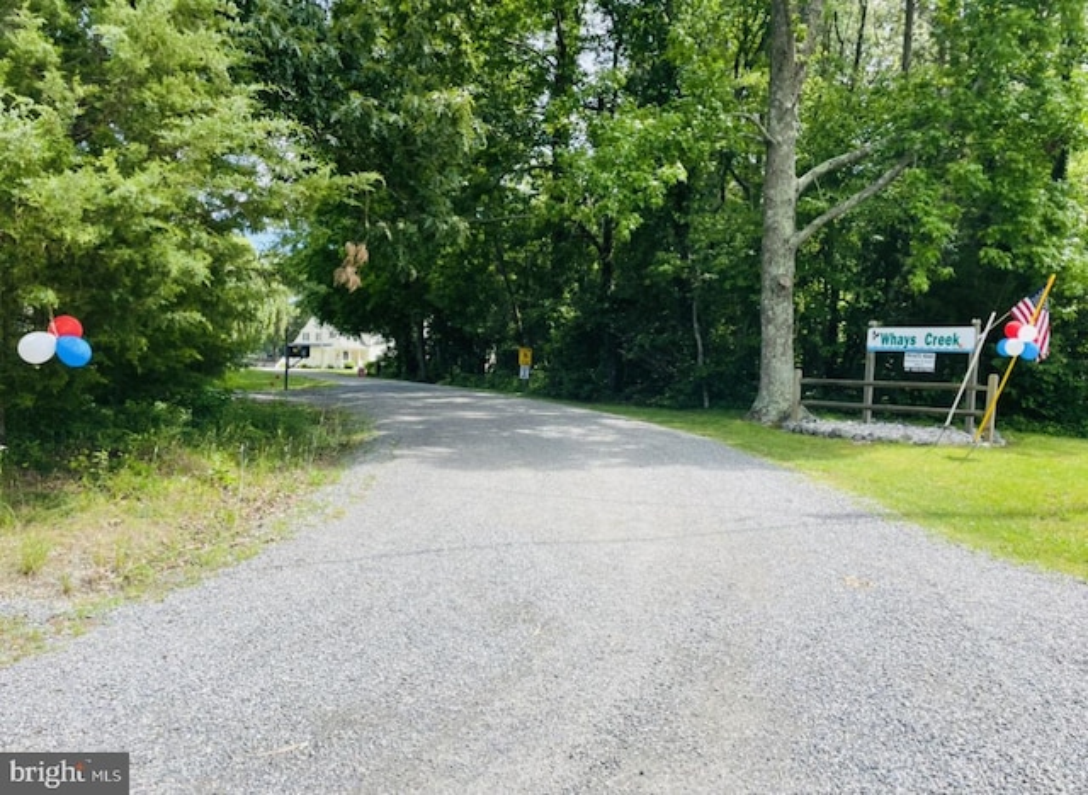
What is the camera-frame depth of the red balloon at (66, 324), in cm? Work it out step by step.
Edges: (48, 327), (83, 327)
True size parallel to the image plane: about 28.1 cm
Size in the image = 83 - 48 = 35 px
Focal length: about 710 px
Depth = focal length * true size / size in the image = 710 * 28.1 / 35 = 570.0 cm
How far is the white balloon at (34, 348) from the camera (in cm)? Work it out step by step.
Edges: (16, 348), (56, 348)
True size parallel to the image plane: about 30.7 cm
Size in the image = 56 - 16 = 40 px
Depth = focal length * true size / size in the image = 710 * 30.7 / 40 = 544.9 cm
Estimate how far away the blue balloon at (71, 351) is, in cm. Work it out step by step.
Edges: (55, 351), (92, 351)
True size parallel to the image plane: about 29.5 cm
Size in the image = 92 - 55 = 37 px
Depth = focal length * true size / size in the image = 710 * 29.5 / 37 = 566.1 cm
